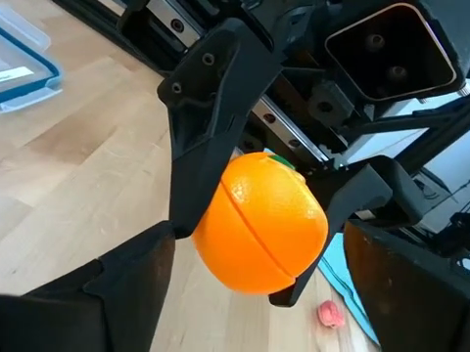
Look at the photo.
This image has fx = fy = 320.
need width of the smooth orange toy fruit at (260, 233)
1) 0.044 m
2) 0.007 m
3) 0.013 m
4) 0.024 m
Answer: 1
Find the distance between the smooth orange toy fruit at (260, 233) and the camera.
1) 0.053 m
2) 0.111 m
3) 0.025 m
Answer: 2
